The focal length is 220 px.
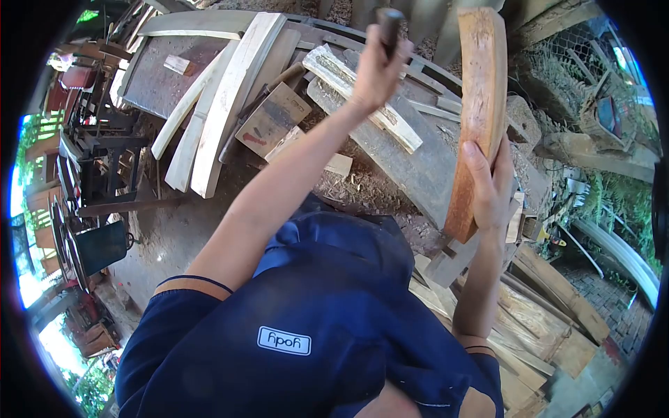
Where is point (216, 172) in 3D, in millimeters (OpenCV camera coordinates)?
(-383, -119, 572)

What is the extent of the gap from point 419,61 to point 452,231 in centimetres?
61.9

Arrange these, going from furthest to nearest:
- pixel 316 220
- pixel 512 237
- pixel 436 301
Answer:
pixel 436 301
pixel 512 237
pixel 316 220

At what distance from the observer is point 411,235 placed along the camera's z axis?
2.052 ft

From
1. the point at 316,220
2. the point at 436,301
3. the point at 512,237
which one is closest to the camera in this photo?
the point at 316,220

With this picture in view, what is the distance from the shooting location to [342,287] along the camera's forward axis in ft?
0.61

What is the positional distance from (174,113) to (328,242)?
2.422 ft

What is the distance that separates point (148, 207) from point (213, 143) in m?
1.48

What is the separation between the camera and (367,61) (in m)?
0.22

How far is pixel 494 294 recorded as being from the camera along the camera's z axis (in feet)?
0.77

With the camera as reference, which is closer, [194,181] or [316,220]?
[316,220]

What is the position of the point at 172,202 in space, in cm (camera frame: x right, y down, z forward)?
(-130.8, -6.3, 128.5)

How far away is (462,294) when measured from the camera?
29.1 cm

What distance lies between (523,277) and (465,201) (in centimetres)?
125.1

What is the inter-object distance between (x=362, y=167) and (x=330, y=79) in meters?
0.26

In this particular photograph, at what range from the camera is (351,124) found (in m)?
0.26

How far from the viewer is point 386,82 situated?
8.84 inches

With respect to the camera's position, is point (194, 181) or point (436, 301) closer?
point (194, 181)

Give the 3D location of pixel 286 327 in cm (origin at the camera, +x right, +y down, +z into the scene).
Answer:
(-3.9, 8.4, 13.4)

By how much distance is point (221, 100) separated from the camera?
494 mm

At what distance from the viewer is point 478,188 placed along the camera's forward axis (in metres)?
0.19

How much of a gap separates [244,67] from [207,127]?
8.59 inches

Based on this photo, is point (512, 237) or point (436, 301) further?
point (436, 301)
